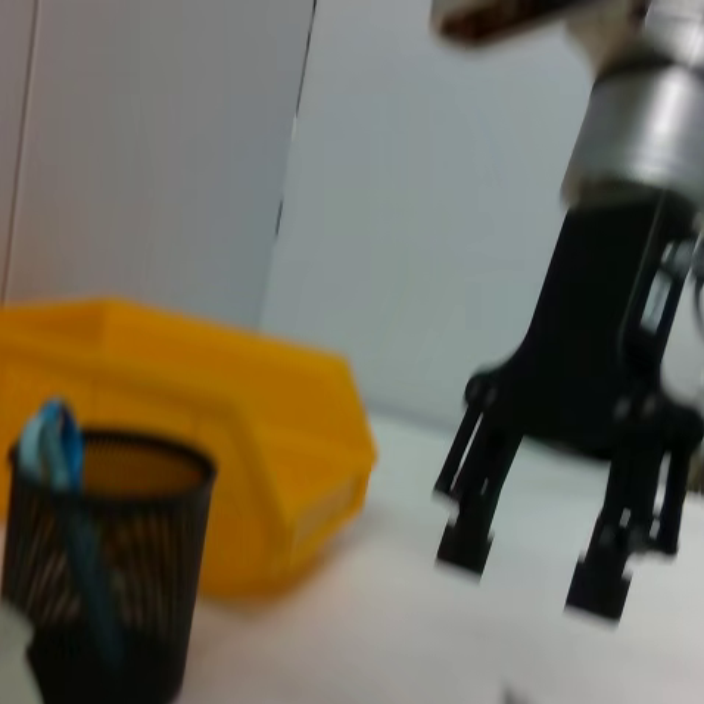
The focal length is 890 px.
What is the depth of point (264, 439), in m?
0.581
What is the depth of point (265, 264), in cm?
91.6
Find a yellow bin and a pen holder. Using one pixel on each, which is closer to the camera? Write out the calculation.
Yellow bin: at (271, 405), depth ≈ 57.9 cm
Pen holder: at (137, 522), depth ≈ 33.8 cm
Compare the depths: 33.8 < 57.9
Answer: pen holder
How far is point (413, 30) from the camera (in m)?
0.859
